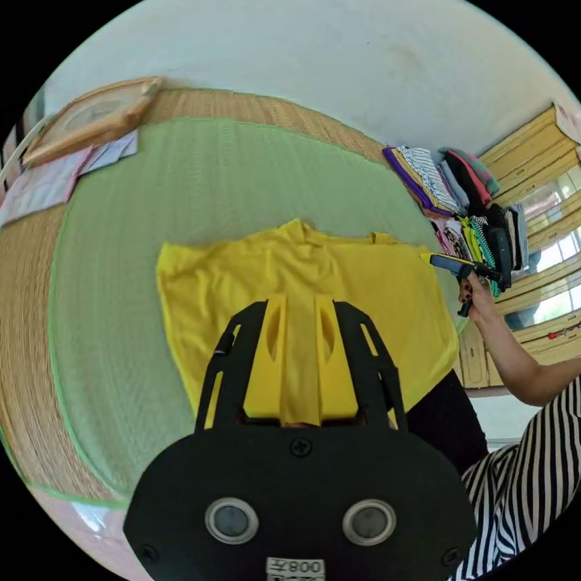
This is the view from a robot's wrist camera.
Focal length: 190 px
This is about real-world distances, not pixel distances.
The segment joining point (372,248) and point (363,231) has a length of 6.1cm.
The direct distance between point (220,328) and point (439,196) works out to 106.2cm.
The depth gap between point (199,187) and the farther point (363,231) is 15.1cm.
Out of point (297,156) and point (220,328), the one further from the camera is point (297,156).
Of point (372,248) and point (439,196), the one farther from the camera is point (439,196).
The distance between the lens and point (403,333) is 39.4cm.
